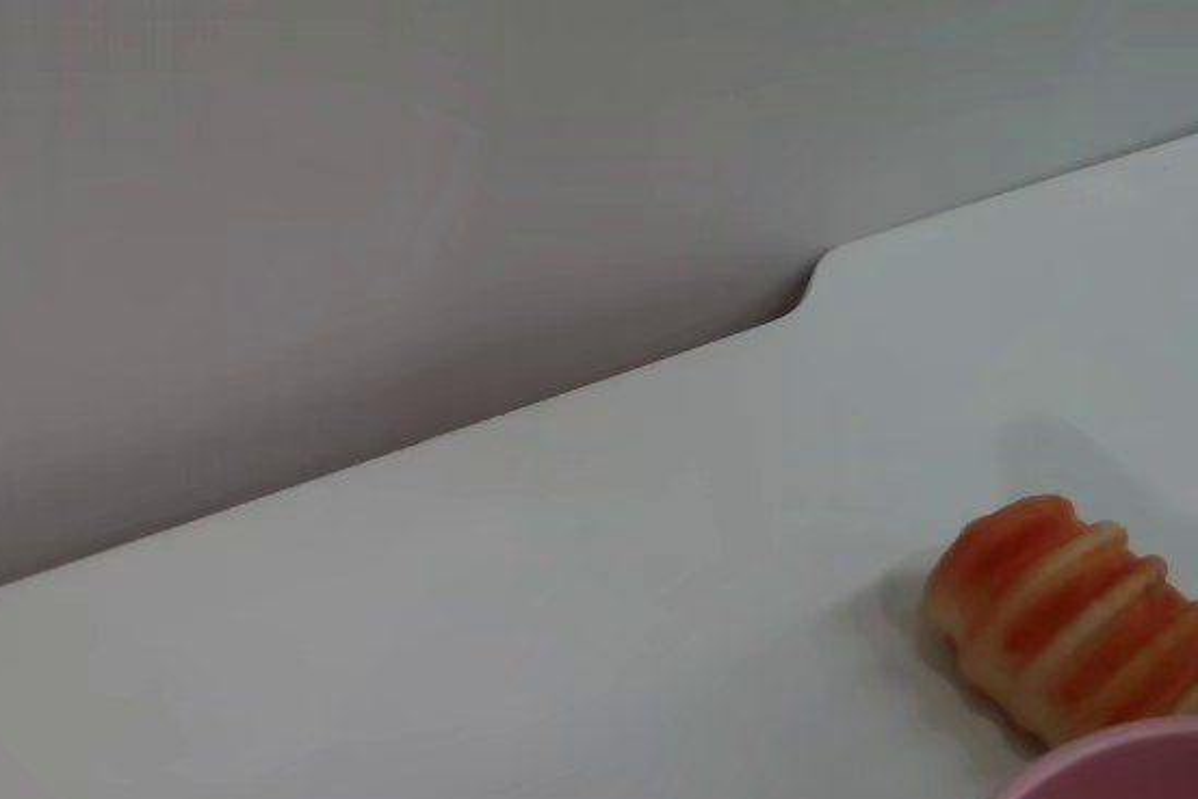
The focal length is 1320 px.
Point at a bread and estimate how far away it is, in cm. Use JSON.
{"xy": [1066, 618], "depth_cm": 32.8}
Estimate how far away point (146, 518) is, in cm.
37.5
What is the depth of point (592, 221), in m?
0.406
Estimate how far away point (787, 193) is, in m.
0.461
